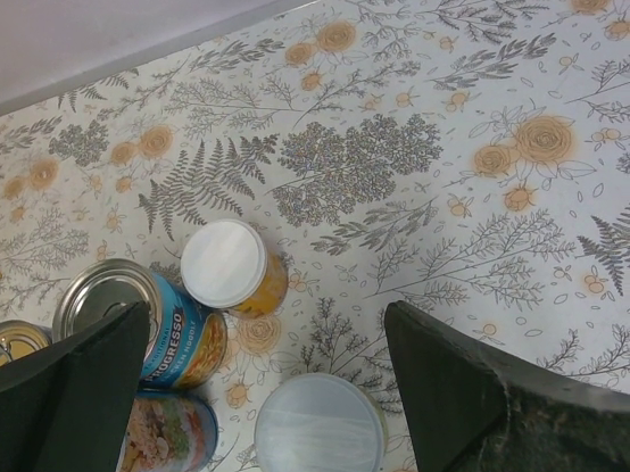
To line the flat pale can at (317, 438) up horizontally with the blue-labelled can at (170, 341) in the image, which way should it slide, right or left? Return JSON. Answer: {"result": "left"}
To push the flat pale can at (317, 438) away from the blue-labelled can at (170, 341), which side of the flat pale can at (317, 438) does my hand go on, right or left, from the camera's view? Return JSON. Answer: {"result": "left"}
